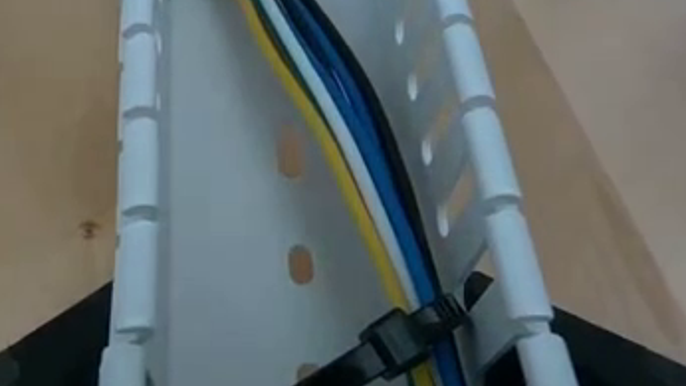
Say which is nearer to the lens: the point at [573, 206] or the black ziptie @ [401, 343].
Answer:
The black ziptie @ [401, 343]
